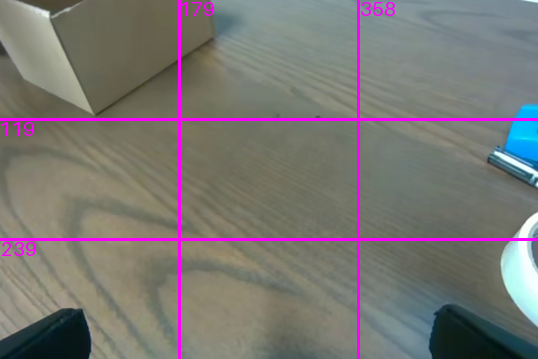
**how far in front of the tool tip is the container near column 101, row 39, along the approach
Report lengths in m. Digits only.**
0.29

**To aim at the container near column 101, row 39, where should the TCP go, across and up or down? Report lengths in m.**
0.14 to the left, then 0.07 up

